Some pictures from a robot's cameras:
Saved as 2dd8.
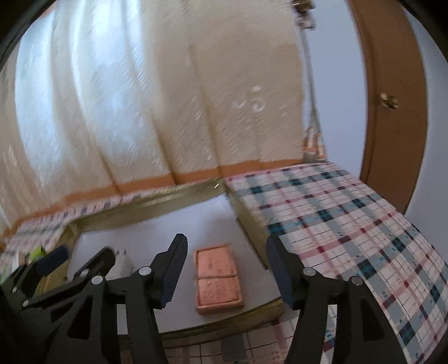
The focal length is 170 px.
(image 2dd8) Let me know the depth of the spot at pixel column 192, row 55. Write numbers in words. Twenty-three centimetres
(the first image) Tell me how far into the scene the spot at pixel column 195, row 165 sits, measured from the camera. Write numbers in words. Thirty-six centimetres
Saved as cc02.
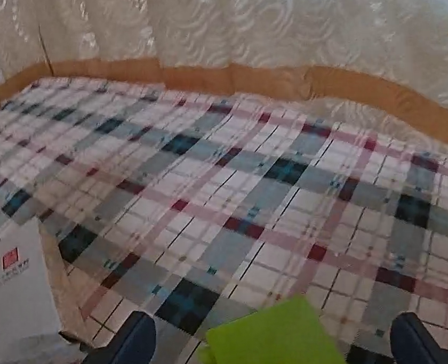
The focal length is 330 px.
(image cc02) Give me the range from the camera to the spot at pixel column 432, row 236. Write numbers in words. Fifteen centimetres
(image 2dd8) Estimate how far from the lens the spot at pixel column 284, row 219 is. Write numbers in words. Twenty-four centimetres
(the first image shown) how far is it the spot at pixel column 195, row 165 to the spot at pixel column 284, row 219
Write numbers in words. Twenty-one centimetres
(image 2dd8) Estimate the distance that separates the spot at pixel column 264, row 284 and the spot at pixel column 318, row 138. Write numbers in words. Forty centimetres
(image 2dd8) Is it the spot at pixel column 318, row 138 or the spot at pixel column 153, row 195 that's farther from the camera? The spot at pixel column 318, row 138
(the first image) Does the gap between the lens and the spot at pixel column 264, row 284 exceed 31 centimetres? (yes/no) No
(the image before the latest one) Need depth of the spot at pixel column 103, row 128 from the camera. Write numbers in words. Twenty-seven centimetres
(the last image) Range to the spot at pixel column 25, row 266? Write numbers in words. Thirteen centimetres
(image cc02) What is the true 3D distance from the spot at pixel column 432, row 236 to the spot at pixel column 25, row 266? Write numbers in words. Twenty-one centimetres
